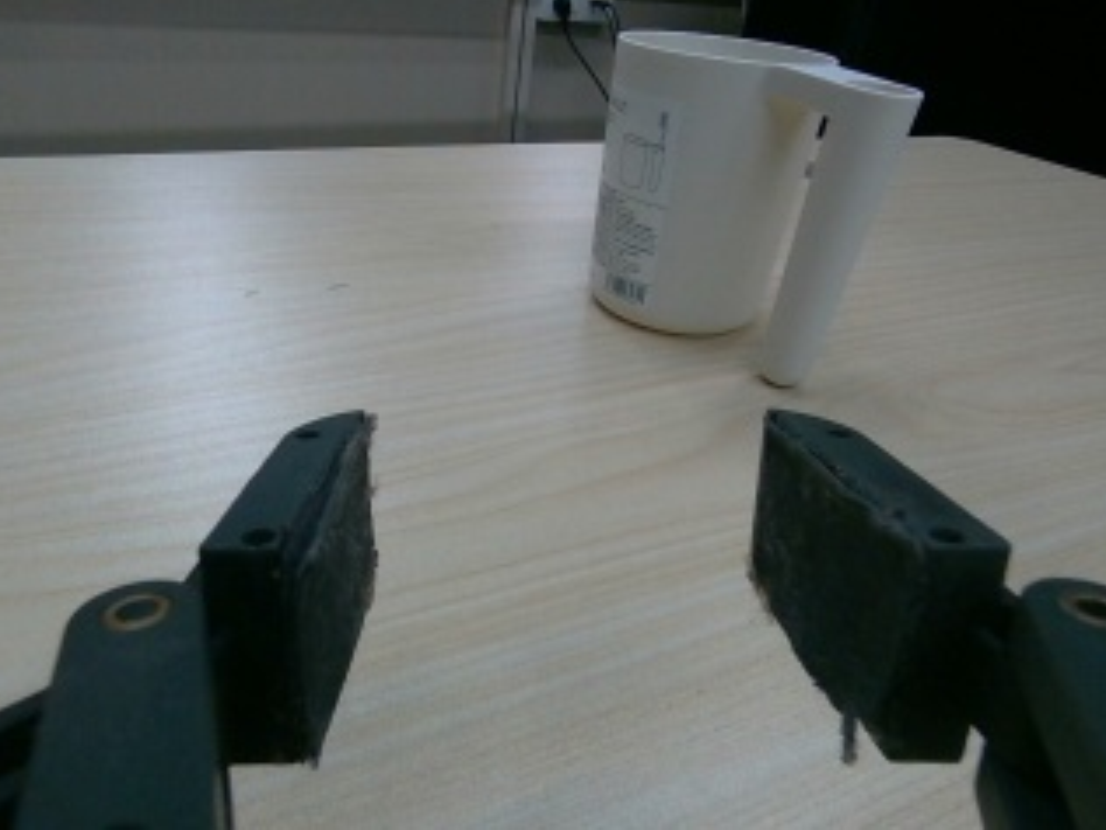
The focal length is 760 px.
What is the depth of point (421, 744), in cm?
13.2
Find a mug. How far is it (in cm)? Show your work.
Position in the image: (722, 103)
Edge pixels: (607, 144), (858, 241)
Size in the image = √((858 − 607)² + (241 − 144)²) = 269 px
Real size ≈ 8.8 cm
Distance = focal length × real size ÷ size in the image = 760 × 8.8 ÷ 269 = 24.9 cm
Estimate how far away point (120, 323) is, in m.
0.248
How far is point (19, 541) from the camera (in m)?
0.162
